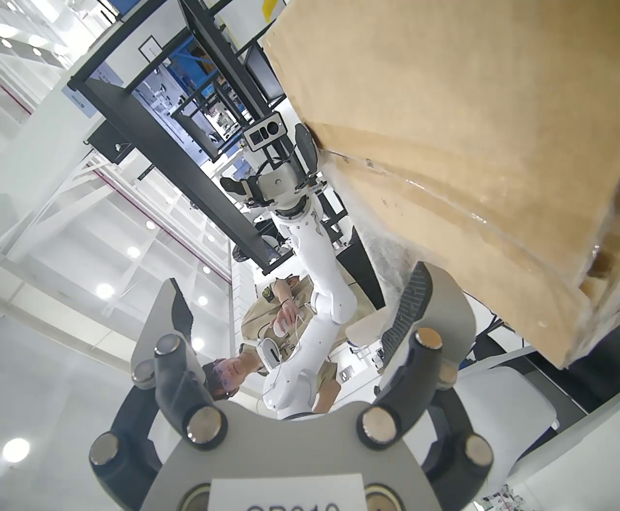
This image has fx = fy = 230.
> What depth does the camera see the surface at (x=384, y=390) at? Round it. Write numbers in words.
seven centimetres
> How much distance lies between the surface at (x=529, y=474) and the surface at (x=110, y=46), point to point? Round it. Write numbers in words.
one hundred twenty-two centimetres
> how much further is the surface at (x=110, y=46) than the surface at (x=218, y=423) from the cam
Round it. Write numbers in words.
forty-two centimetres
